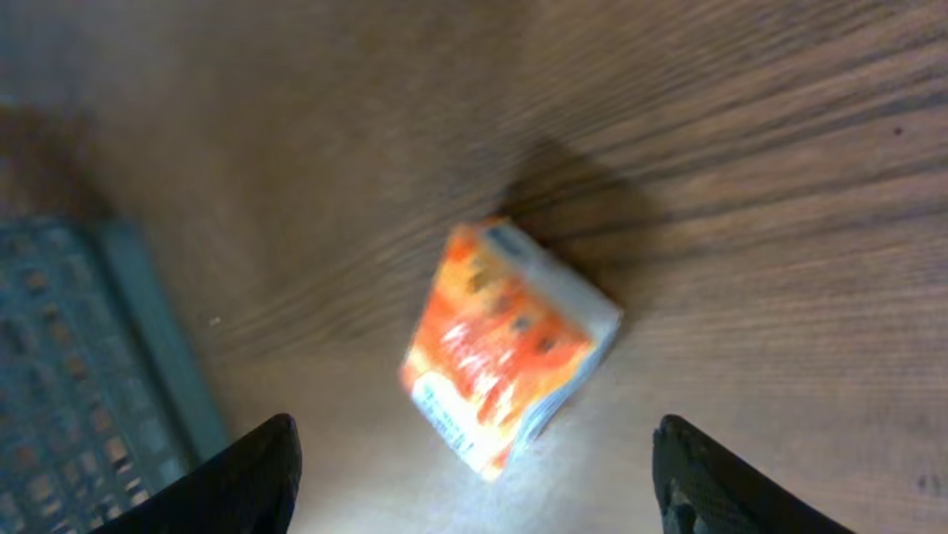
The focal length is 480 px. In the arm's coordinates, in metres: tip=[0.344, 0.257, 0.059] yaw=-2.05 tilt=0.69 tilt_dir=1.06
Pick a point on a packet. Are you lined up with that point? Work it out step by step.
Packet: at (519, 324)
Spot straight below the gripper: (568, 354)
Offset right in the image ≈ -0.014 m
Offset up in the image ≈ 0.005 m
Image right, in the arm's axes = (cos(yaw), sin(yaw)) = (cos(-2.05), sin(-2.05)) = (-0.461, -0.887)
Image up, in the arm's axes = (-sin(yaw), cos(yaw)) = (0.887, -0.461)
Move = offset right · image right + offset up · image up = -0.014 · (-0.461, -0.887) + 0.005 · (0.887, -0.461) = (0.011, 0.010) m
Goal = tip + move = (0.344, 0.257) + (0.011, 0.010) = (0.355, 0.267) m
Distance to move = √(0.011² + 0.010²) = 0.015 m
Lined up (within 0.02 m)? 0.015 < 0.02, so yes
